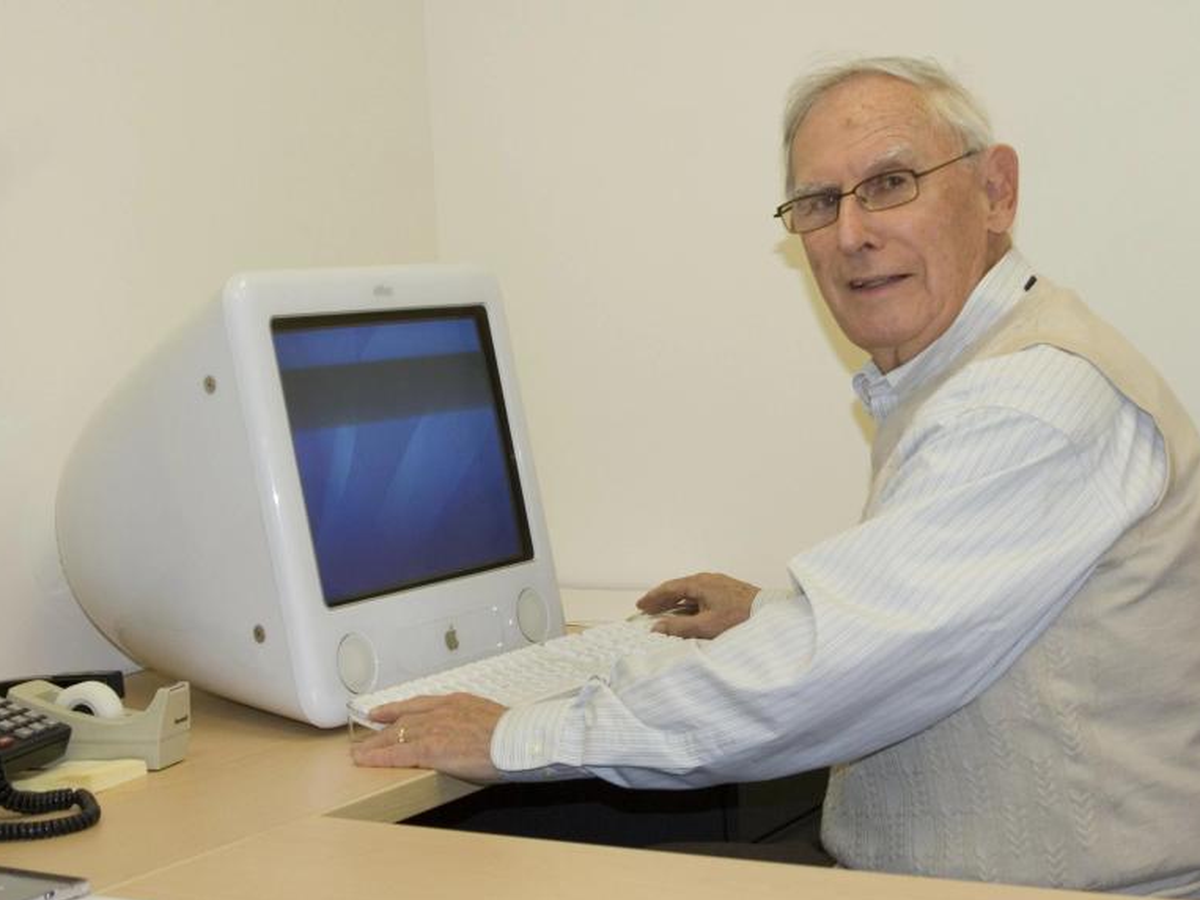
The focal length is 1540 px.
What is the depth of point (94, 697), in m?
1.55
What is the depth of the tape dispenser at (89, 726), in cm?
151.0
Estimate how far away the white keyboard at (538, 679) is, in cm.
172.9
